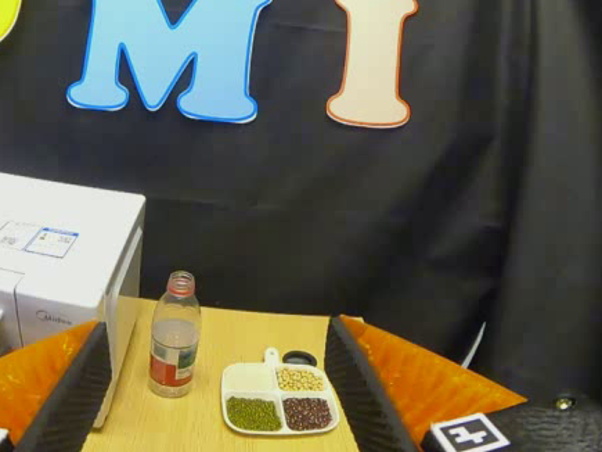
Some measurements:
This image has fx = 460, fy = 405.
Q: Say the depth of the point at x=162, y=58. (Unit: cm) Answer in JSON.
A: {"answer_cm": 67.1}
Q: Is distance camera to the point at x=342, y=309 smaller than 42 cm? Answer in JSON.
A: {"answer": false}
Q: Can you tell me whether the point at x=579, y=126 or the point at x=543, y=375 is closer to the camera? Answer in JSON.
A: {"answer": "point at x=579, y=126"}
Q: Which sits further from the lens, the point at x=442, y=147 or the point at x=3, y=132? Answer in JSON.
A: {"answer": "point at x=442, y=147"}
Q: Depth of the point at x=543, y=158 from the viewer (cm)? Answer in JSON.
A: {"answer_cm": 73.4}
